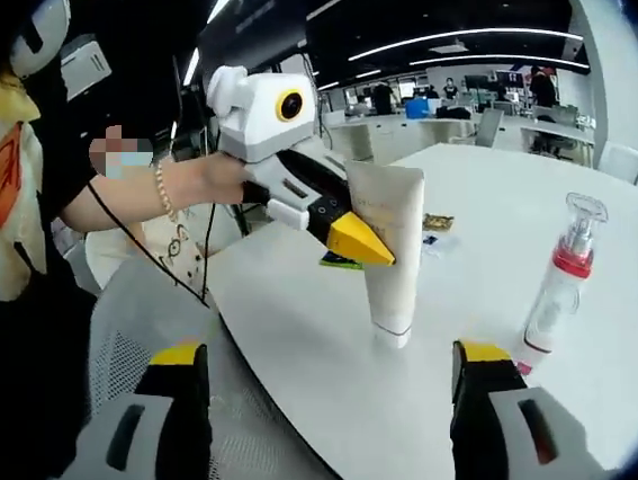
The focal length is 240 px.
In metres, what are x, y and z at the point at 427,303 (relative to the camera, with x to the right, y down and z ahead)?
(0.134, 0.080, 0.268)

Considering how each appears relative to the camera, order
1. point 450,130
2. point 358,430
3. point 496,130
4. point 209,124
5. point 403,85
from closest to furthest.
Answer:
point 358,430, point 209,124, point 496,130, point 450,130, point 403,85

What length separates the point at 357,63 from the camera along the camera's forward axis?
4.274 metres

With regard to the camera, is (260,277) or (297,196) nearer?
(297,196)

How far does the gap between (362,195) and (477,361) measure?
12.2cm

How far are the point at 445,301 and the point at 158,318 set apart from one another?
35.8cm

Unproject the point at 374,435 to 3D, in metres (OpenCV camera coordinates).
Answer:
(0.046, 0.172, 0.152)

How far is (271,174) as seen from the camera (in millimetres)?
179

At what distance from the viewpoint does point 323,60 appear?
4273 mm

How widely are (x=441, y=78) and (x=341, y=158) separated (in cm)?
621.6

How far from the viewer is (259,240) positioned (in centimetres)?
55.4

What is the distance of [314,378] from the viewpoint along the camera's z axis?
224 millimetres

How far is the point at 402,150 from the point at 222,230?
2.238 m

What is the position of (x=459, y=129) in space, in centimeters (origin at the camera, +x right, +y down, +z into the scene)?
(179.5, -144.1, 243.2)

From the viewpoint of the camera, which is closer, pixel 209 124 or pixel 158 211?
pixel 158 211

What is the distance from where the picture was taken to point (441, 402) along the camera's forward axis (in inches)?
6.21

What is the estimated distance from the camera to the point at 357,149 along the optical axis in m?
3.834

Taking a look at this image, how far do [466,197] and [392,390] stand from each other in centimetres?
46.7

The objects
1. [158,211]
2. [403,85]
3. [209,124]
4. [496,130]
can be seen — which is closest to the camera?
[158,211]

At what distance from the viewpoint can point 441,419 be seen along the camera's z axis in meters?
0.143

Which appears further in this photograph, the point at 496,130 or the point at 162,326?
the point at 496,130

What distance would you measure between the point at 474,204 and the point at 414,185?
42.5 centimetres

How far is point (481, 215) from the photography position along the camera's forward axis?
0.394m
